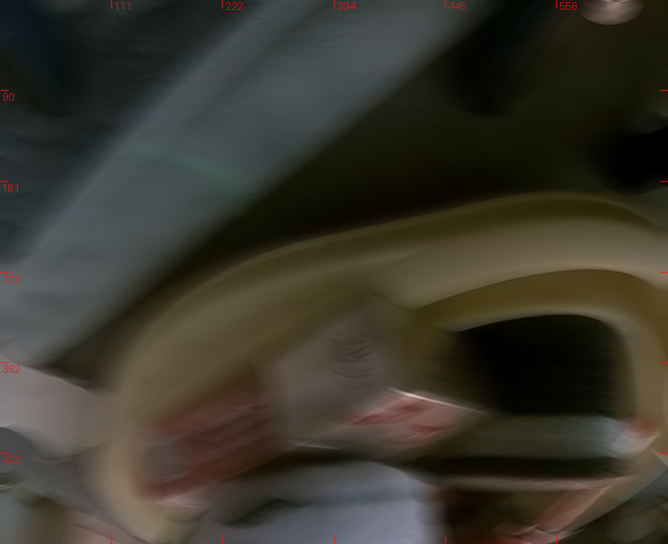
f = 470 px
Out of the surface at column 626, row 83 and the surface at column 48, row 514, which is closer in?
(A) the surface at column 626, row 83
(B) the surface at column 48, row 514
(A) the surface at column 626, row 83

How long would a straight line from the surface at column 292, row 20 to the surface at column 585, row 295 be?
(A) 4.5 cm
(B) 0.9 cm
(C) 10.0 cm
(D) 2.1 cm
(C) 10.0 cm

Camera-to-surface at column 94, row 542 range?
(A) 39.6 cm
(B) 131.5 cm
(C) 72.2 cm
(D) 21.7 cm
(B) 131.5 cm

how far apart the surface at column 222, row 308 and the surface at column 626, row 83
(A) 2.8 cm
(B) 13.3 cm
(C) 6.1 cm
(B) 13.3 cm

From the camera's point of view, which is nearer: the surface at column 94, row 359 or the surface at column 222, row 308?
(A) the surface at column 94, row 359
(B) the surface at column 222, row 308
(B) the surface at column 222, row 308

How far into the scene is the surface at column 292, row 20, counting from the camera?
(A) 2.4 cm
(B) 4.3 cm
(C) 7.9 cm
(C) 7.9 cm

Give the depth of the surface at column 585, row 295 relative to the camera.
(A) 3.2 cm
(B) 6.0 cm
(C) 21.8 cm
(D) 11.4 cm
(D) 11.4 cm

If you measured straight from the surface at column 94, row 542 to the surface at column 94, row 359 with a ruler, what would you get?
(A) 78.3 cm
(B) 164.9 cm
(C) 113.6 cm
(B) 164.9 cm

